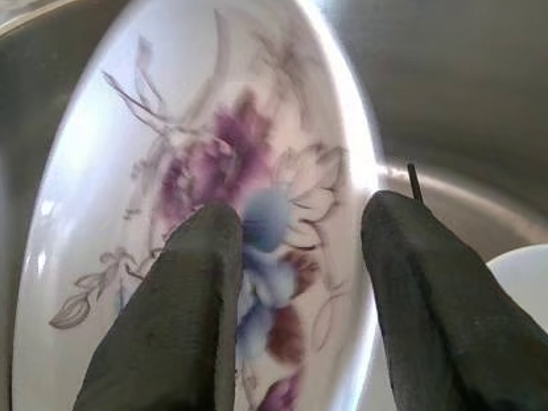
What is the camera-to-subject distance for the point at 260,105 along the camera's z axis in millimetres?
161

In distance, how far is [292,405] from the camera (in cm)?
11.4

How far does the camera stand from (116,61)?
21.2cm

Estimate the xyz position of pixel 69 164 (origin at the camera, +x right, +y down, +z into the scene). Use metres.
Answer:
(-0.090, -0.018, 0.231)

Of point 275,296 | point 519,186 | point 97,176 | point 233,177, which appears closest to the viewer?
point 275,296

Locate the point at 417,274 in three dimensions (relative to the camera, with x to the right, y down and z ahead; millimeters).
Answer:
(19, 9, 74)

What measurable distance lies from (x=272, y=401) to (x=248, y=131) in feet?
0.265

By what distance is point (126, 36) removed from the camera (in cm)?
20.4

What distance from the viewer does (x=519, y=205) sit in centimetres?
37.4

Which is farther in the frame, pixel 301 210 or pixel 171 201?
pixel 171 201

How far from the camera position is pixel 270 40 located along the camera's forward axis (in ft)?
0.507

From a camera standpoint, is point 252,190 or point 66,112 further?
point 66,112

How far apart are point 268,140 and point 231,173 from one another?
2.0 centimetres

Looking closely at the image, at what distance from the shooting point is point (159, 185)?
20.6cm

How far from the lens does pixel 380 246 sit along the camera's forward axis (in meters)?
0.089

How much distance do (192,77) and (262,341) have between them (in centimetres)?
10.3

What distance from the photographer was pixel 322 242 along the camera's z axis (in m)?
0.122

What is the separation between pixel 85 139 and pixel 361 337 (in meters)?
0.165

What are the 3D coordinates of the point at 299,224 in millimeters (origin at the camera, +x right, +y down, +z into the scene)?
(6, 4, 131)

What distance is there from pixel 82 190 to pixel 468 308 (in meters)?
0.195

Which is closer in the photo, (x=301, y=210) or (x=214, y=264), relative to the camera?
(x=214, y=264)

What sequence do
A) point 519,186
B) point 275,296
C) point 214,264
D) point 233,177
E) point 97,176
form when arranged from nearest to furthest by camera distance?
point 214,264 < point 275,296 < point 233,177 < point 97,176 < point 519,186
